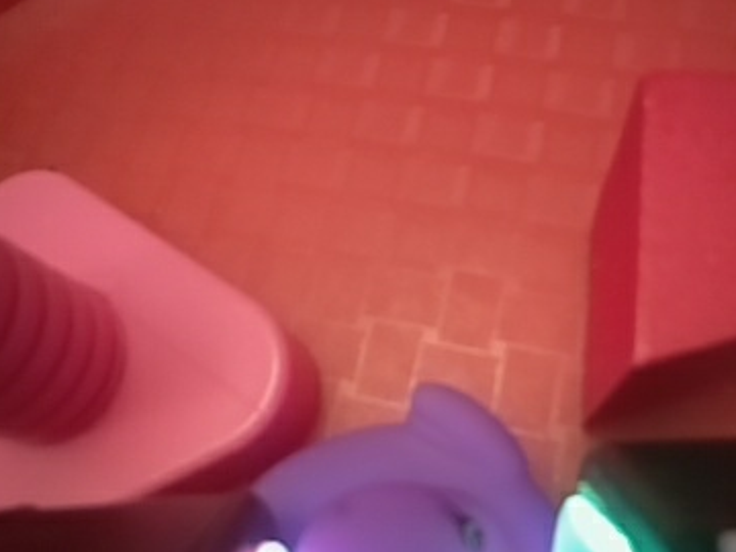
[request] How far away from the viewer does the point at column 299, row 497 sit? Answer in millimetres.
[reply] about 61 millimetres
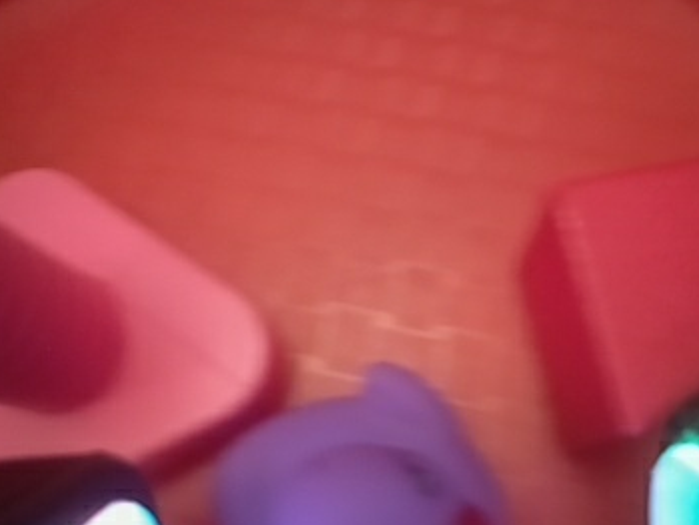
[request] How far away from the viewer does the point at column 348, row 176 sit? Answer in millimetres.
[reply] about 103 millimetres
